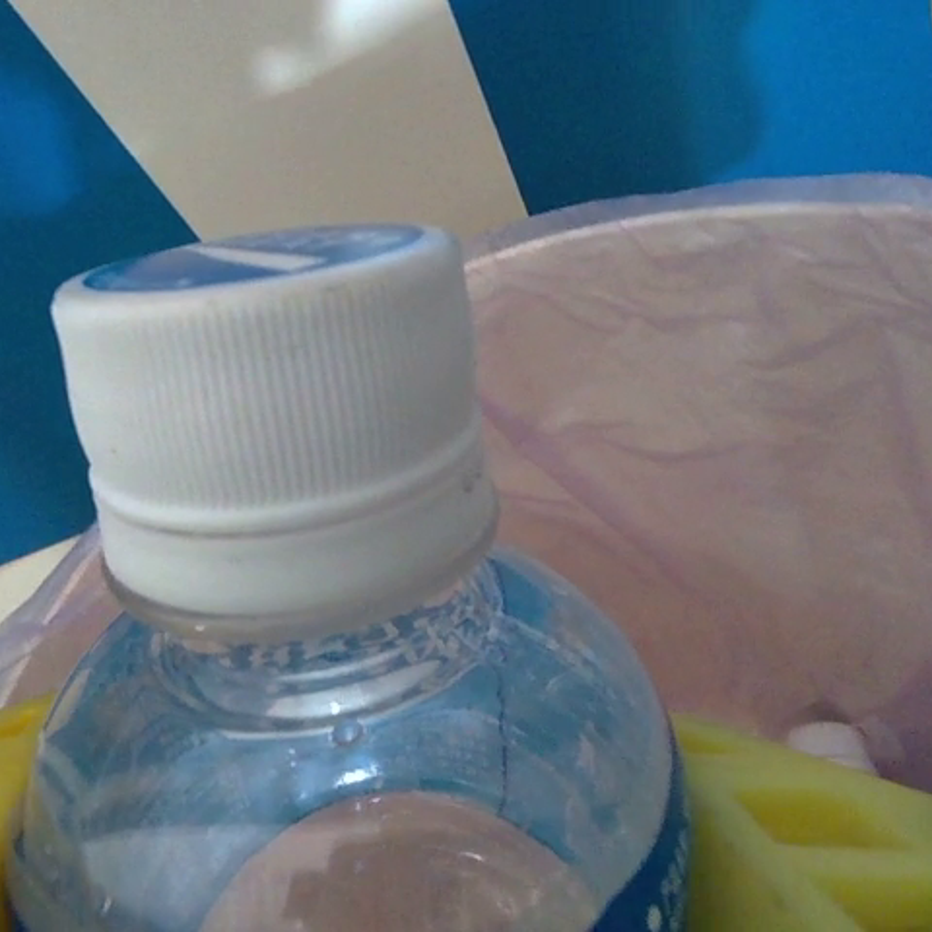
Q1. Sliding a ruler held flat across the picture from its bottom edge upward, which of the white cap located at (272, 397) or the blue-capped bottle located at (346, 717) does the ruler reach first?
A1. the blue-capped bottle

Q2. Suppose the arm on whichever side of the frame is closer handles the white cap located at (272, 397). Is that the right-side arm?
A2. no

